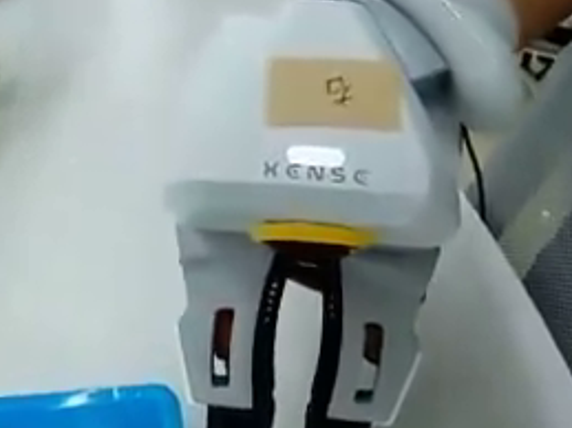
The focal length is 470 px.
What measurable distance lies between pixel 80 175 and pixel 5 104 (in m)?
0.252

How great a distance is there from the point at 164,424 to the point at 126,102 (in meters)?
0.405

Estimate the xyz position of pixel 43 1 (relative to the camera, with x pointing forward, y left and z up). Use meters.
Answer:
(0.991, 0.601, 0.570)

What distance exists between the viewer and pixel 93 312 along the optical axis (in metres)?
0.278

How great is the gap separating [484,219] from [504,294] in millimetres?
90

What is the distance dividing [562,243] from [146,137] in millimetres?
380

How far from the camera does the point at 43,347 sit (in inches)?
10.07

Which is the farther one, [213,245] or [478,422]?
[478,422]

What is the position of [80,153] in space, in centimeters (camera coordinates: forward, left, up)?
(42.0, 19.7, 6.4)

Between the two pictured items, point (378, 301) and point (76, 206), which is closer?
point (378, 301)

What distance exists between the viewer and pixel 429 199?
0.283 feet

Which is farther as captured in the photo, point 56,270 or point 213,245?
point 56,270

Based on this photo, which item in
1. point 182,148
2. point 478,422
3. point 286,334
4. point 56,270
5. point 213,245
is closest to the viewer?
point 182,148

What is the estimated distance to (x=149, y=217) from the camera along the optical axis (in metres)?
0.347

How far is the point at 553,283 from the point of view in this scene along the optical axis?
0.331 meters

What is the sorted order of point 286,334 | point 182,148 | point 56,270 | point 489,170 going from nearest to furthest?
1. point 182,148
2. point 286,334
3. point 56,270
4. point 489,170

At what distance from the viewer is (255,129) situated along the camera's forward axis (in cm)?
8.7

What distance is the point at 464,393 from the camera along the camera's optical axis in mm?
236

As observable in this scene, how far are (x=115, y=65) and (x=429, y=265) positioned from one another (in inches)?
22.09

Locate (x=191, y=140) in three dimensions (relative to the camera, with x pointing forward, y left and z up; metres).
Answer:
(0.089, 0.018, 0.015)

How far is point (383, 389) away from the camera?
14.8 centimetres

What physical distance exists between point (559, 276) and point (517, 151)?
105 mm

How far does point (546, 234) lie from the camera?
336 millimetres
